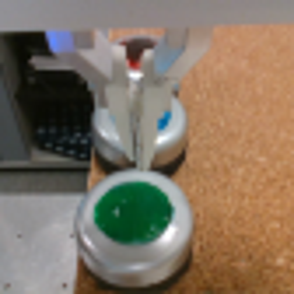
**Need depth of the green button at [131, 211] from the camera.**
The scene depth at the green button at [131, 211] is 20.7 cm.

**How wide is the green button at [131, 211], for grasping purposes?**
Side to side, the width of the green button at [131, 211] is about 4.1 cm.

